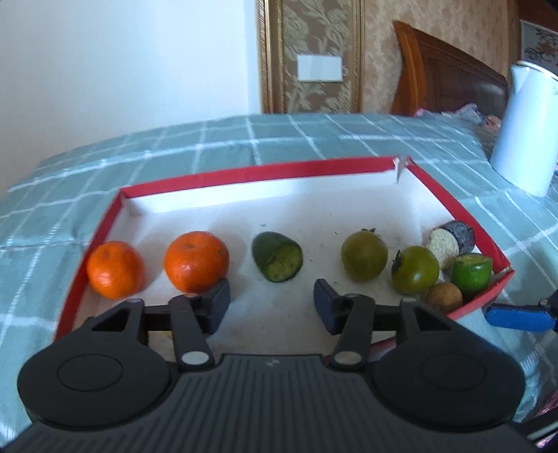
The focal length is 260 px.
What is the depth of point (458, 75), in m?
0.973
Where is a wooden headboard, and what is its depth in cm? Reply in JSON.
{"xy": [440, 77], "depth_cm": 90.6}
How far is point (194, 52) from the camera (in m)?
0.636
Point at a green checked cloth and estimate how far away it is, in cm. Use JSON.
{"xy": [51, 213], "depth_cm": 26.7}
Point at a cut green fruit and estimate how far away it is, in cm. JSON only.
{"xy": [278, 257], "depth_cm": 16.7}
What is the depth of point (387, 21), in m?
0.766
